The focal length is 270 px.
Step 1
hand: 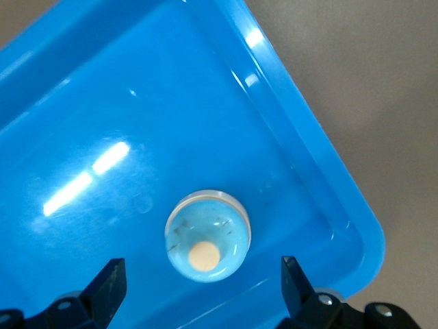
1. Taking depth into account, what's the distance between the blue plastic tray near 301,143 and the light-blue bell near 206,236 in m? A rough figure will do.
0.09
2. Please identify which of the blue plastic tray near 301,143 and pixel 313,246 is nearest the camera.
blue plastic tray near 301,143
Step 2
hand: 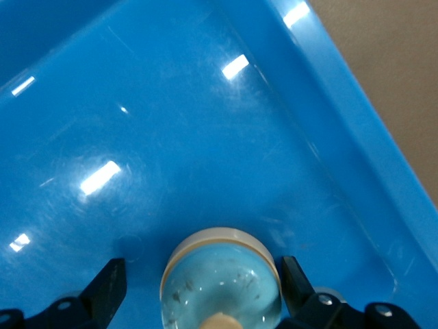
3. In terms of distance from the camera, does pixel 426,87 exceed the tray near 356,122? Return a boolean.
true
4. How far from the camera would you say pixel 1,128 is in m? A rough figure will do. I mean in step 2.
0.14
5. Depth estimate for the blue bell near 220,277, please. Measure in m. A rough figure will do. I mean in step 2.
0.12
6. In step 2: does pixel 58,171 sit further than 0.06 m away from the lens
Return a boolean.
true
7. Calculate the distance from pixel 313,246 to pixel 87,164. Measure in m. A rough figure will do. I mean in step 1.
0.19
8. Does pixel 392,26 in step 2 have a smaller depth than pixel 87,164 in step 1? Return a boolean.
true
